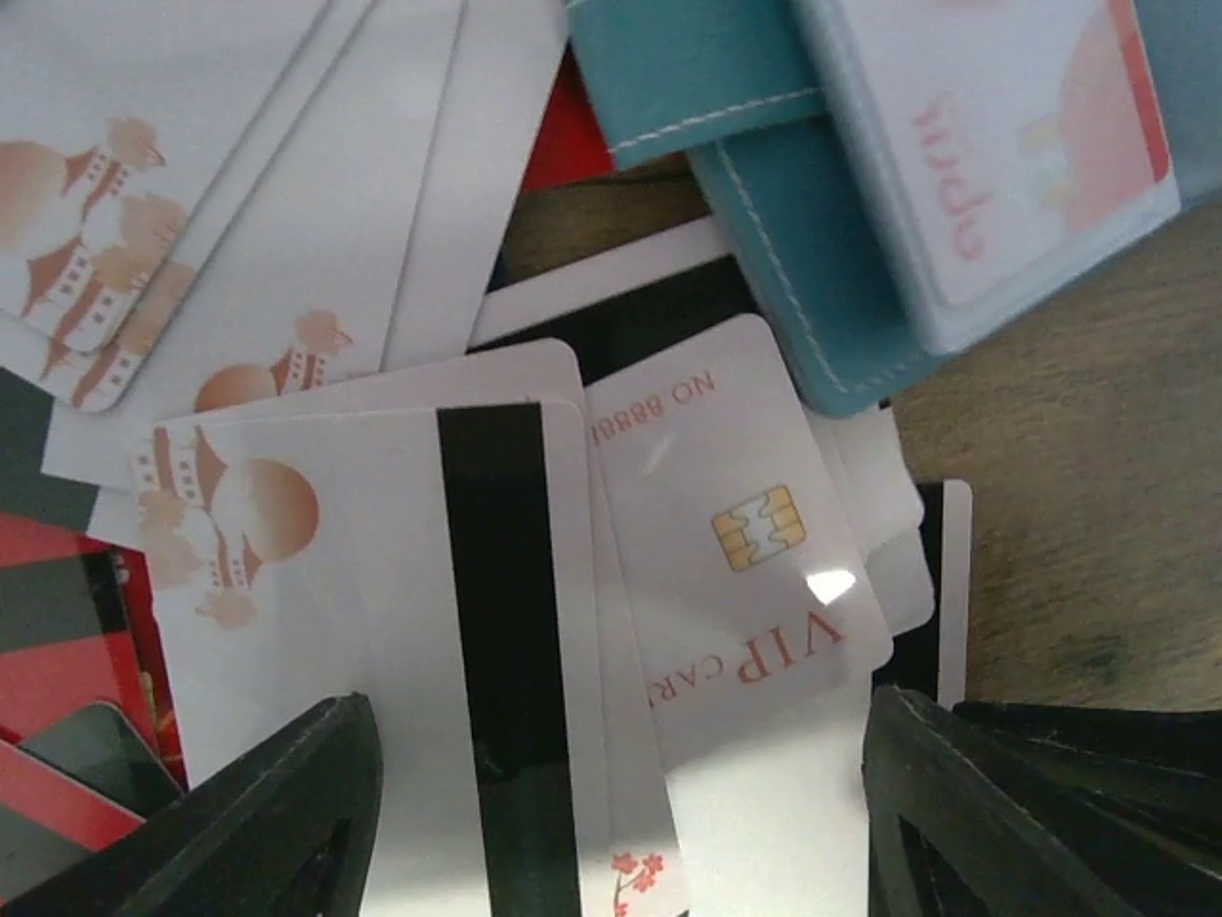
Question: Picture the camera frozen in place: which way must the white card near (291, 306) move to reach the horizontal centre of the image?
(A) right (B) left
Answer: (A)

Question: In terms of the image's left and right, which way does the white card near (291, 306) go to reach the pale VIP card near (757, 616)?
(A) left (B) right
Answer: (B)

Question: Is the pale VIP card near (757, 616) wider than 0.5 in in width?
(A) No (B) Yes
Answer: (B)

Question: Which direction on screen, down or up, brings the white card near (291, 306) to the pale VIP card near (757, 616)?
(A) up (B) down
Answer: (B)

